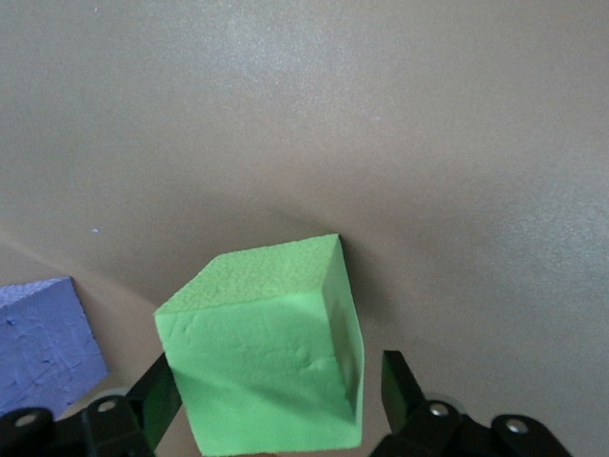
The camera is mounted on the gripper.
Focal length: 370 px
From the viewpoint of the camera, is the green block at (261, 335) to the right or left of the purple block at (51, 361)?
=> right
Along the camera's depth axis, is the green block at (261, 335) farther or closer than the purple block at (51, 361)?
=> closer
